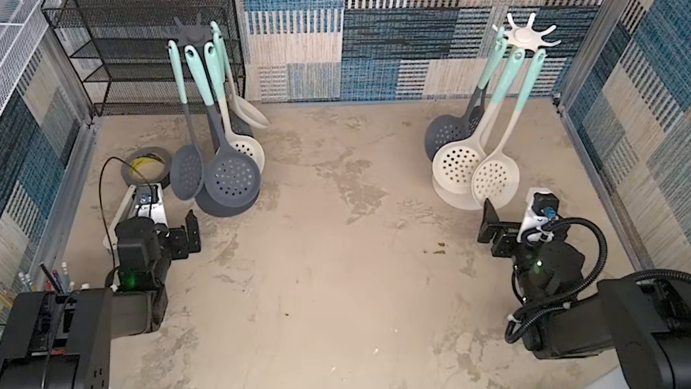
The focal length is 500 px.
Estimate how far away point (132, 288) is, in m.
0.746
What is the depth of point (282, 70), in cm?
119.0
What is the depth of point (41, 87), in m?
1.076
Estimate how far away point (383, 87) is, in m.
1.239
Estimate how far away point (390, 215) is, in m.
1.032
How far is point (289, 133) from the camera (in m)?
1.171
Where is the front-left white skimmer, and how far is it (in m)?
(245, 150), 0.955 m
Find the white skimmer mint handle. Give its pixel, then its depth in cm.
(250, 113), 106.5 cm
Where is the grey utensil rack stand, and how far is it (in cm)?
(195, 35), 76.2 cm
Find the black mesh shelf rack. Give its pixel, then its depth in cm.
(116, 21), 108.2 cm
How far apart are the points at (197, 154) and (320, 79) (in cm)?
44.0
